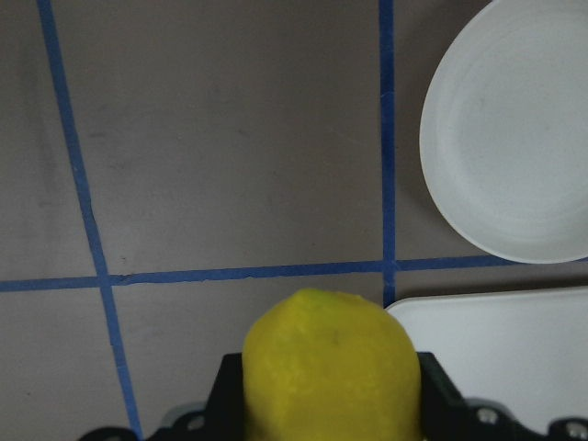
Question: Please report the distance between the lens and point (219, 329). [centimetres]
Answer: About 36.9 cm

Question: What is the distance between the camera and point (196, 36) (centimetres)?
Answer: About 30.0 cm

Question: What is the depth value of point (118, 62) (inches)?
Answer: About 12.0 in

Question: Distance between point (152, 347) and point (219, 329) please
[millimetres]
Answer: About 62 mm

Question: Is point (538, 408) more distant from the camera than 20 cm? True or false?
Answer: True

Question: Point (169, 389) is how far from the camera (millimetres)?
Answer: About 388 mm

